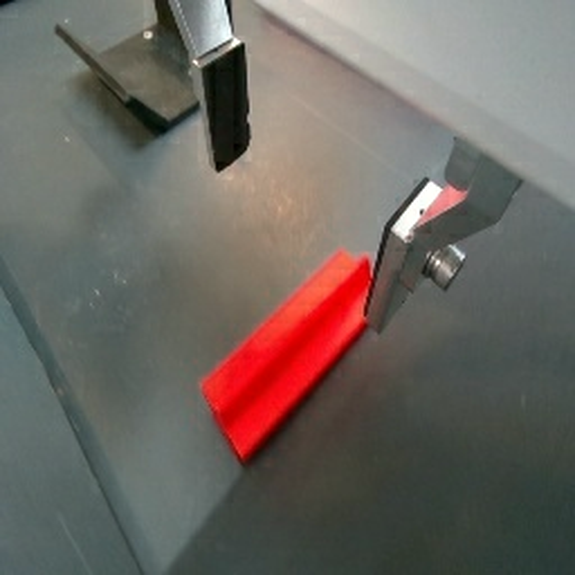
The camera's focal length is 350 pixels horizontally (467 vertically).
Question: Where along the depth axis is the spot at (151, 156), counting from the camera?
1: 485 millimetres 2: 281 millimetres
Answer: 2

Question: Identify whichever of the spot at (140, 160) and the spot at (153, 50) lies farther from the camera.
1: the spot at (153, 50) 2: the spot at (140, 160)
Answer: 1

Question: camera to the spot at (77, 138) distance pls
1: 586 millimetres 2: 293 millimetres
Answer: 2

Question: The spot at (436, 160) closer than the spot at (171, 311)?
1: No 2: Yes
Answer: 1

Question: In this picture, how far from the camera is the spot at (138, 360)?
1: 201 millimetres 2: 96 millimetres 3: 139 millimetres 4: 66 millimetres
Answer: 1

